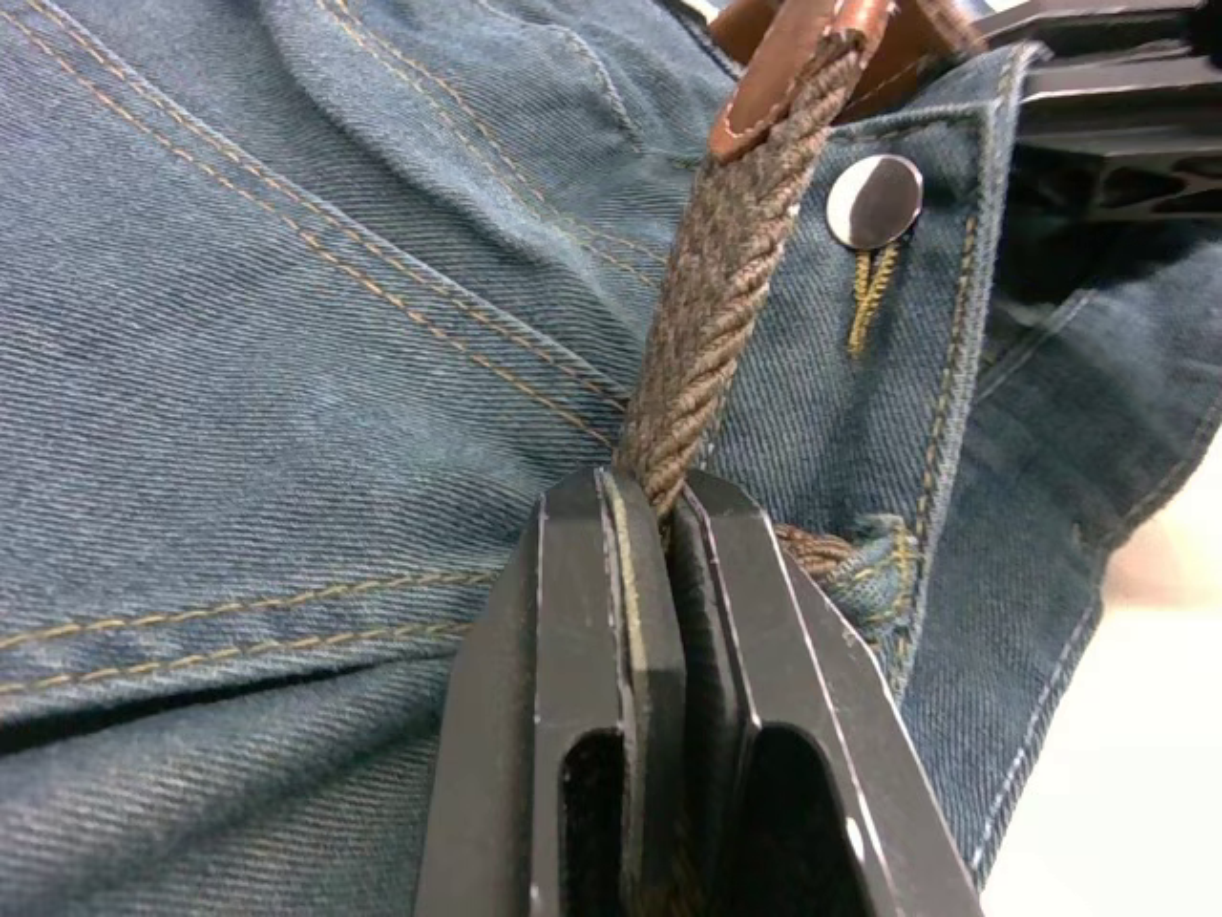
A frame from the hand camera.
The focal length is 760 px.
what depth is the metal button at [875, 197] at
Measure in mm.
About 118 mm
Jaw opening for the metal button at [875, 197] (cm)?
About 1.6 cm
